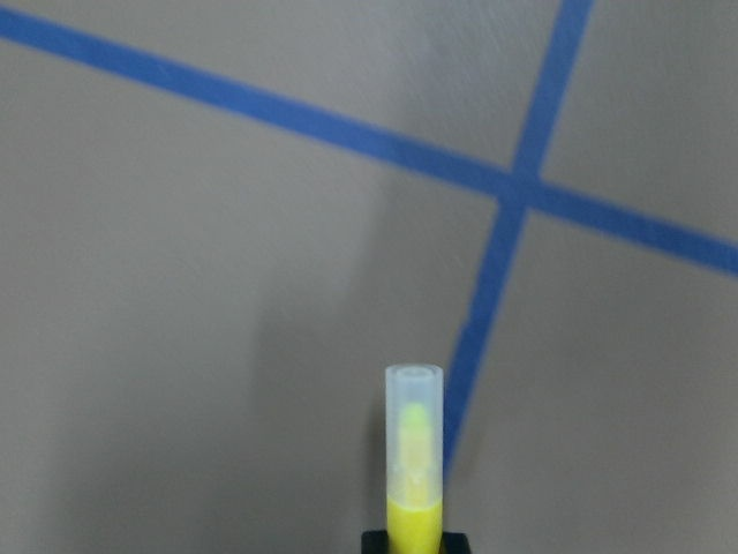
For the yellow pen seen at 413,462 versus the point at 409,345, closer to the camera is the yellow pen seen at 413,462.
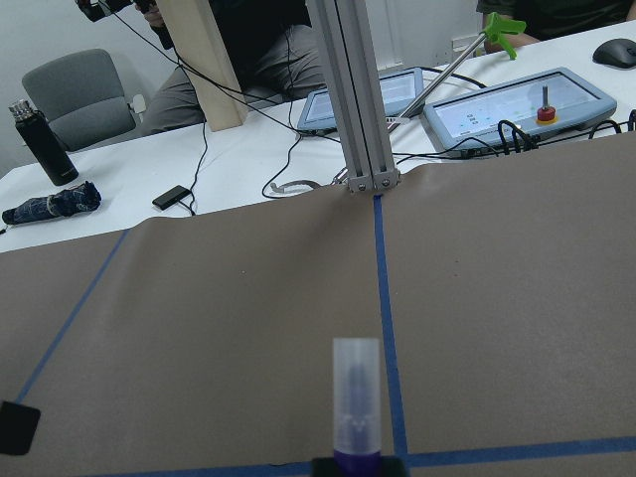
For the aluminium post seen at 348,89 versus the point at 189,238, closer to the camera is the aluminium post seen at 348,89.
